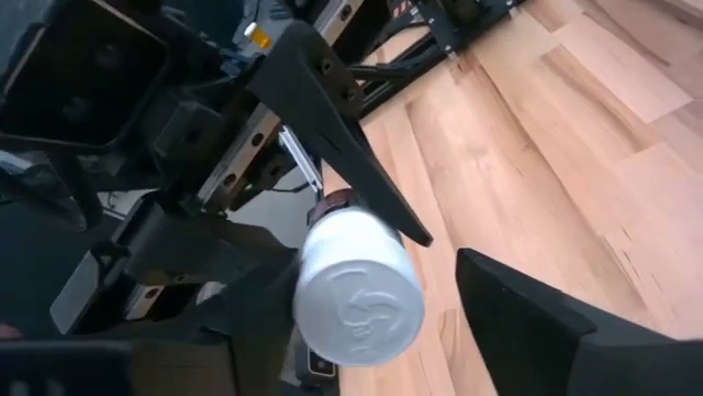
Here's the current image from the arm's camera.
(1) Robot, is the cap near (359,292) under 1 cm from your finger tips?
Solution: No.
